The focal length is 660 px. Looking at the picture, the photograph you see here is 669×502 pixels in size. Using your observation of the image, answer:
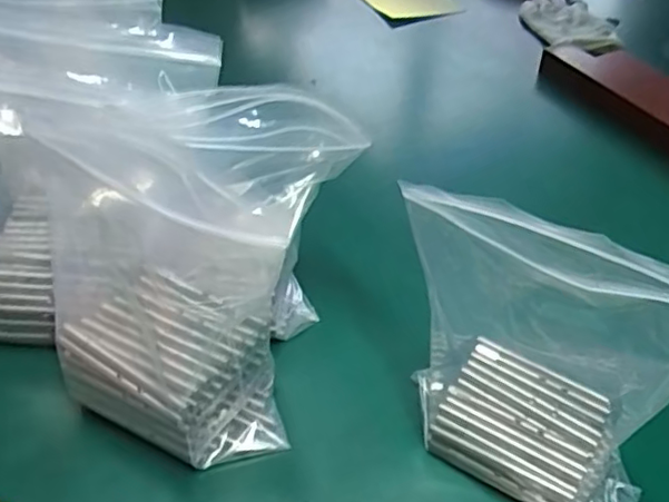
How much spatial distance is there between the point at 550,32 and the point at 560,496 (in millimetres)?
582

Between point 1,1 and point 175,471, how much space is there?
0.306m

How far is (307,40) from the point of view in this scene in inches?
31.29

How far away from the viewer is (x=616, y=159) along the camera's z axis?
1.985ft

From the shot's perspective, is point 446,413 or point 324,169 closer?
point 446,413

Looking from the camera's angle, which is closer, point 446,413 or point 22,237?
point 446,413

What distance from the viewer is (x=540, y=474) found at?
0.332 m

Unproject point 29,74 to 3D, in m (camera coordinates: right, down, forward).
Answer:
(-0.165, -0.097, 0.373)

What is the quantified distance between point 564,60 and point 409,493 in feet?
1.628

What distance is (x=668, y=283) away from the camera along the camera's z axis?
243 mm

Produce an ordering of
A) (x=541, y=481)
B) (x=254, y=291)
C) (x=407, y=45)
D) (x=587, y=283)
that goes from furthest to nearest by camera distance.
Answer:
(x=407, y=45), (x=254, y=291), (x=541, y=481), (x=587, y=283)

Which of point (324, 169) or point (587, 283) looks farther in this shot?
point (324, 169)

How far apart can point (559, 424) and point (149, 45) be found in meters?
0.317

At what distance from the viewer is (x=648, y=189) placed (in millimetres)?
573

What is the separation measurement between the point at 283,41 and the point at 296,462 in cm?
57.4

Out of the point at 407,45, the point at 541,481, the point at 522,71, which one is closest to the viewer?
the point at 541,481

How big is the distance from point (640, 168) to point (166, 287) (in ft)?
1.438

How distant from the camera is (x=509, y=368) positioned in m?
0.364

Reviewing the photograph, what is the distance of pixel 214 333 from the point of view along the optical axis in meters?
0.362

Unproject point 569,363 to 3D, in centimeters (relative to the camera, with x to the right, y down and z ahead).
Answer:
(12.5, 6.0, 34.6)

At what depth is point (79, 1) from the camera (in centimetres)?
43.8

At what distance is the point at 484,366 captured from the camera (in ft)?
1.201

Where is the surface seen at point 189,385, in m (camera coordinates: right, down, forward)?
(-0.068, 0.063, 0.331)
